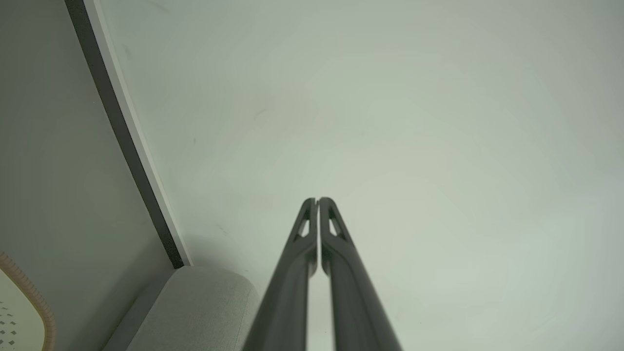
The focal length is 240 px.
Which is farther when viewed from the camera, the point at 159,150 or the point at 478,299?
the point at 478,299

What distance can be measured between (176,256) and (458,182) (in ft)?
2.913

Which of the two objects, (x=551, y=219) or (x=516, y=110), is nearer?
(x=516, y=110)

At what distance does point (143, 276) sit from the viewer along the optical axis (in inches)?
26.21

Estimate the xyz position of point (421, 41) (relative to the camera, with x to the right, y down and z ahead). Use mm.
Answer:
(219, -290, 467)

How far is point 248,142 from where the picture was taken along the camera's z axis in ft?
1.906

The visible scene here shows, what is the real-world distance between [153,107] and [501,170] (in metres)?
0.874

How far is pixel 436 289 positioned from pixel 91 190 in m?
1.057

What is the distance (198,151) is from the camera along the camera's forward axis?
59.7cm

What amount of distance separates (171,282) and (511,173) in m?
0.954

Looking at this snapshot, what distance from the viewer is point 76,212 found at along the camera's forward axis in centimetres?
47.4

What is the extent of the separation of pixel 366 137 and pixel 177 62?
0.447 m

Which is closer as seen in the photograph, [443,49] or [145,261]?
[443,49]

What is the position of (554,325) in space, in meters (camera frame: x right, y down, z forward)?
(1.020, 0.594, 0.930)

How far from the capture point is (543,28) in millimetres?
444

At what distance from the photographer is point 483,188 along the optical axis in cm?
63.1

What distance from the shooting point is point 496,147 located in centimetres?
57.3

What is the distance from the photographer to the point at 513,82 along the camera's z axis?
1.636ft

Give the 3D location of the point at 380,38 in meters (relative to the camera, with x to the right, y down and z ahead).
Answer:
(0.136, -0.293, 0.466)

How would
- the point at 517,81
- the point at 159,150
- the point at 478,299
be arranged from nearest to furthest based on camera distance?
the point at 517,81 → the point at 159,150 → the point at 478,299

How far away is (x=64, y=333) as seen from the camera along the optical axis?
434 mm

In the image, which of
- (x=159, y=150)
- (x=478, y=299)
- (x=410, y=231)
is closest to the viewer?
(x=159, y=150)

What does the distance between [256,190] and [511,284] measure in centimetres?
93.8
